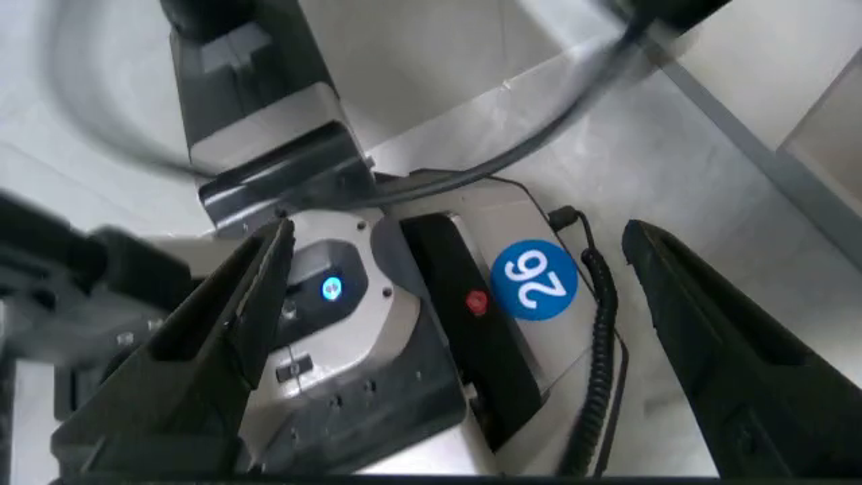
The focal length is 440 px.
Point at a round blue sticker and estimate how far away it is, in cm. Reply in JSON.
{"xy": [542, 280], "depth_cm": 50.1}
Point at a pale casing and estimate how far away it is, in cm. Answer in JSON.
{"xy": [392, 313], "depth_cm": 30.8}
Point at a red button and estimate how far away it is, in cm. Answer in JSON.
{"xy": [474, 302], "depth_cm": 50.3}
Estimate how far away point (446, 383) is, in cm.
29.9
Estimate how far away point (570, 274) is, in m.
0.497
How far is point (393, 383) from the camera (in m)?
0.305
